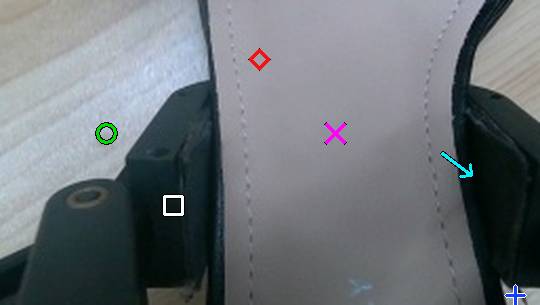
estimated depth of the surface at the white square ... 7.6 cm.
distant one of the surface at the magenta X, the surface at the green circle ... The surface at the green circle.
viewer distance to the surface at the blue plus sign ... 11.2 cm.
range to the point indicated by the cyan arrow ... 8.6 cm.
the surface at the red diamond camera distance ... 9.0 cm.
